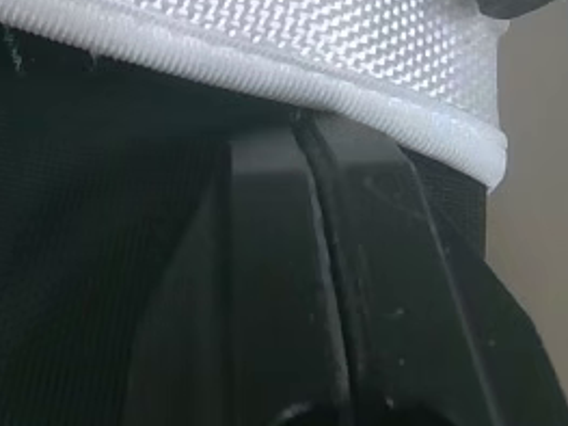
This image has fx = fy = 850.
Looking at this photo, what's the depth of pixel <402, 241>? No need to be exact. 7 centimeters
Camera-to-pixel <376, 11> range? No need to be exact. 10 centimeters
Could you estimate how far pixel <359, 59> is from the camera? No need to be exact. 10 centimeters
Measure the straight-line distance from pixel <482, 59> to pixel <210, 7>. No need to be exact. 4 centimeters
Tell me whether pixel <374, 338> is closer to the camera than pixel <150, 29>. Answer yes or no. Yes
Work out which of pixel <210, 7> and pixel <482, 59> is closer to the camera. Pixel <210, 7>
